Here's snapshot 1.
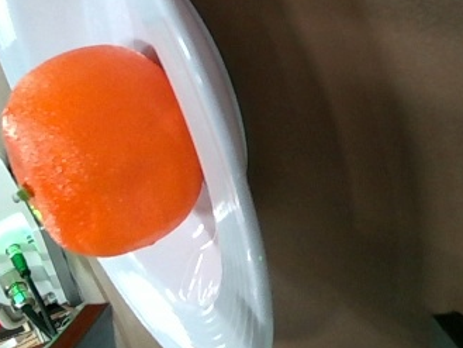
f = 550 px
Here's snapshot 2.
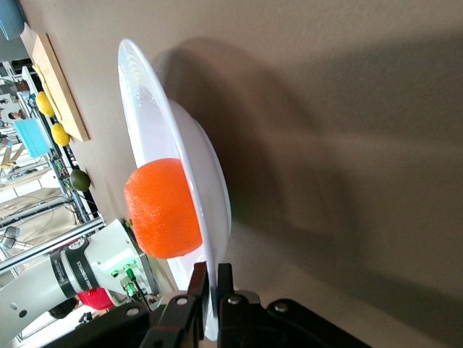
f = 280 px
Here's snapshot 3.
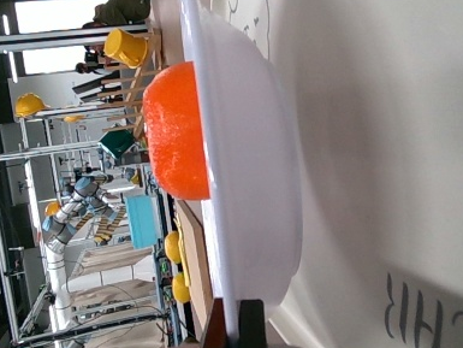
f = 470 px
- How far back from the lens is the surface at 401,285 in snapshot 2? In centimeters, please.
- About 12.8 cm
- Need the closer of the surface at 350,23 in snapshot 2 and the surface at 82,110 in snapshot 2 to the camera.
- The surface at 350,23 in snapshot 2
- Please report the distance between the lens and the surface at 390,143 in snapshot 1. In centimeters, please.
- About 12.4 cm
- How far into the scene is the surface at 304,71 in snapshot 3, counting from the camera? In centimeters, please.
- About 24.6 cm
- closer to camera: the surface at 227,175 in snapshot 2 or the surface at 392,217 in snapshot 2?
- The surface at 392,217 in snapshot 2
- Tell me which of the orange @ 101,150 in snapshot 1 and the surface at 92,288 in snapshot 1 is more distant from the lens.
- The surface at 92,288 in snapshot 1
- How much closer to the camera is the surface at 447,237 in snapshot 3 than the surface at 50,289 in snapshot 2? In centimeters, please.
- 47.2 cm
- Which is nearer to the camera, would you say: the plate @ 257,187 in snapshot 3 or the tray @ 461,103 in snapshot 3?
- The tray
